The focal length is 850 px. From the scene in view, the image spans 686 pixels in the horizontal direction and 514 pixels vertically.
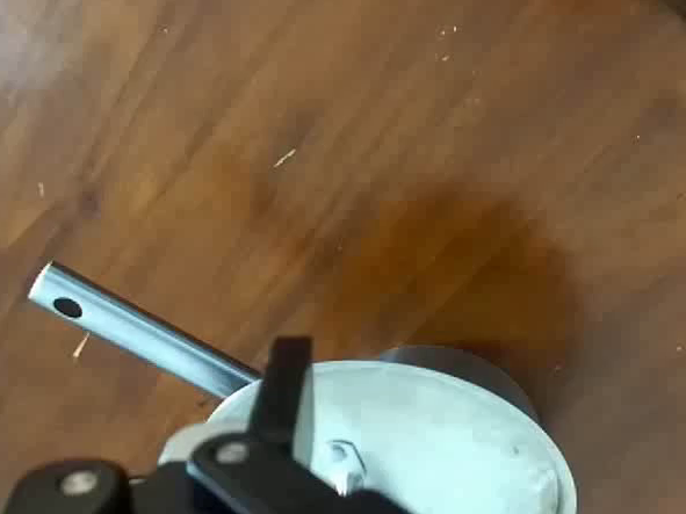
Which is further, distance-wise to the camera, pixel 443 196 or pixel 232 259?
pixel 232 259

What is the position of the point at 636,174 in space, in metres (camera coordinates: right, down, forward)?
(0.153, -0.043, 0.438)

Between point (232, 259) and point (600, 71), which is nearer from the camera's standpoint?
point (600, 71)

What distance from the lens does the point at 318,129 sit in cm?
47.1

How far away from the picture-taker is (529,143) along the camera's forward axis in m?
0.45

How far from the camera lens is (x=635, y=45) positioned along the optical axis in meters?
0.41

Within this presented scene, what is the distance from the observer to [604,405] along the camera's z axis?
50.4 centimetres

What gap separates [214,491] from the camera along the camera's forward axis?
0.356 feet

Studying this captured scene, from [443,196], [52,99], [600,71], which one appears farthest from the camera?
[52,99]

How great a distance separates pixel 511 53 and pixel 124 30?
0.21 m

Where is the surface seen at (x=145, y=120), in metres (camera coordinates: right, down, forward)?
(-0.112, -0.078, 0.493)

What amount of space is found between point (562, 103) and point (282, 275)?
194 millimetres

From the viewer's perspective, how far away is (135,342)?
1.421 ft

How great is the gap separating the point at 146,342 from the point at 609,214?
25.1 cm

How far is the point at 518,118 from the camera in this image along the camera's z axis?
17.34 inches

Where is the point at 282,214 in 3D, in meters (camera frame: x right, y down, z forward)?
(-0.035, -0.025, 0.500)

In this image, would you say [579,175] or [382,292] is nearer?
[579,175]

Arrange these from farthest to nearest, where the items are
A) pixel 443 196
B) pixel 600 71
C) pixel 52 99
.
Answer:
pixel 52 99 → pixel 443 196 → pixel 600 71

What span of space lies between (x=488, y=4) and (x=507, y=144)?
0.239 feet

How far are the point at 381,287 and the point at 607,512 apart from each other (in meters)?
0.21

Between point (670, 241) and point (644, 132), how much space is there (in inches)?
2.48

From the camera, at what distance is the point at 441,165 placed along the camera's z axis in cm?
46.2

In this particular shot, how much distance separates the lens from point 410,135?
0.46 metres
